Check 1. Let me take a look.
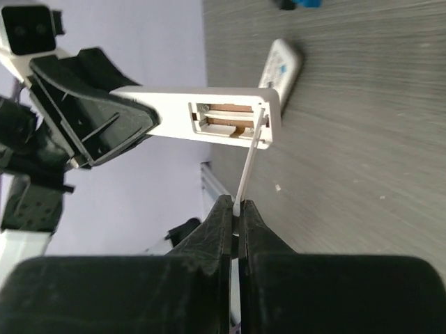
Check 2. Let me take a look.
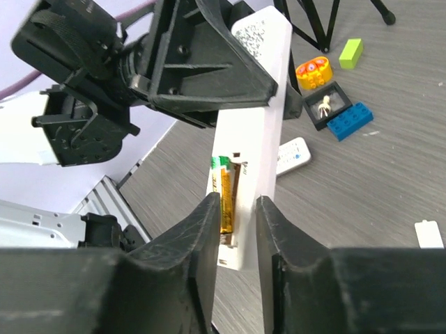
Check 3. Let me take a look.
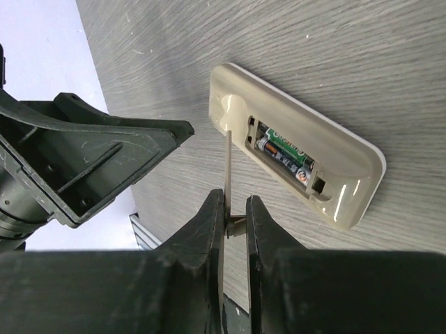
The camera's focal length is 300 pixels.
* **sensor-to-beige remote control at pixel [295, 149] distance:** 156 millimetres
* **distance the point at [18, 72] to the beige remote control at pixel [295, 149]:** 609 millimetres
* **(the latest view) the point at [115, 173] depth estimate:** 205 millimetres
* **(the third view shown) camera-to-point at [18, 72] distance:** 574 millimetres
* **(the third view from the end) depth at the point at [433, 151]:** 214 millimetres
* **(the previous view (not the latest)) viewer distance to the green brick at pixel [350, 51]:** 528 millimetres
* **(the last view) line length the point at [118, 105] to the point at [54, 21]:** 245 millimetres
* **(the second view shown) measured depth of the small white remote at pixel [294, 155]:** 484 millimetres
